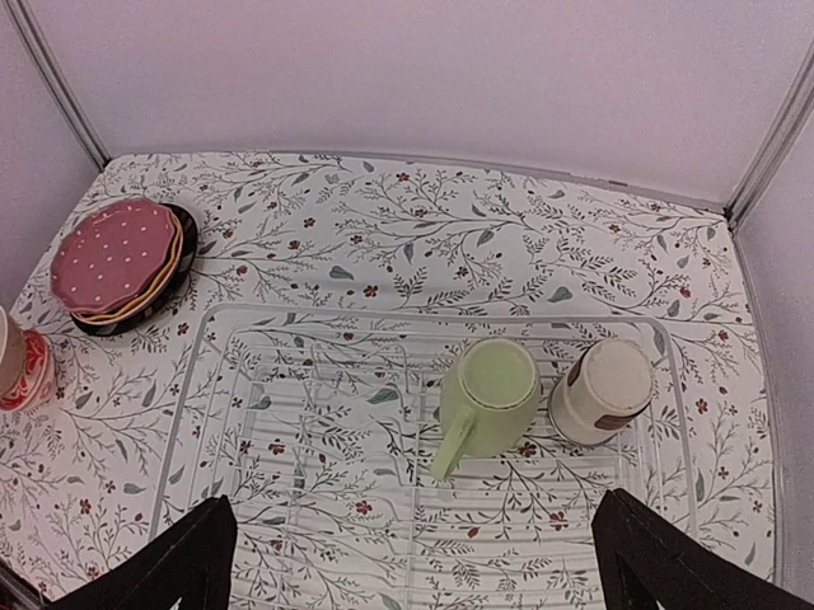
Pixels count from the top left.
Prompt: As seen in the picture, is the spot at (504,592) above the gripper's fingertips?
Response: No

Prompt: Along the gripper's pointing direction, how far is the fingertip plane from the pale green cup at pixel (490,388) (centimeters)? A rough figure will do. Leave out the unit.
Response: 17

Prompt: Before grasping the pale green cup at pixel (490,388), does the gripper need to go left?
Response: No

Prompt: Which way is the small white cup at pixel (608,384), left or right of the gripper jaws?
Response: right

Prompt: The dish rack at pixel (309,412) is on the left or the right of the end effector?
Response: left

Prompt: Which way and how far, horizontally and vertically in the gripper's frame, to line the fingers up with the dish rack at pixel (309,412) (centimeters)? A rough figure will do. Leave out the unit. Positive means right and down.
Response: (-10, 19)

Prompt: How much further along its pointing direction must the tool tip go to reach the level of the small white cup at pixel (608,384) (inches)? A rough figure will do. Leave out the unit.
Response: 7

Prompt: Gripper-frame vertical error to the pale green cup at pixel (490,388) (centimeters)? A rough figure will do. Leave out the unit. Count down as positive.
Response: 9

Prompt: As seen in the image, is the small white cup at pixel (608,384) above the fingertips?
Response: Yes

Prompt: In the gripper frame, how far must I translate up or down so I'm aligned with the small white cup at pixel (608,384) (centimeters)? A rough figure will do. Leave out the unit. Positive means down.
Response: 10

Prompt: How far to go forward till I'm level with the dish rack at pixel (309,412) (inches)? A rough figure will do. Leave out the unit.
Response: 11

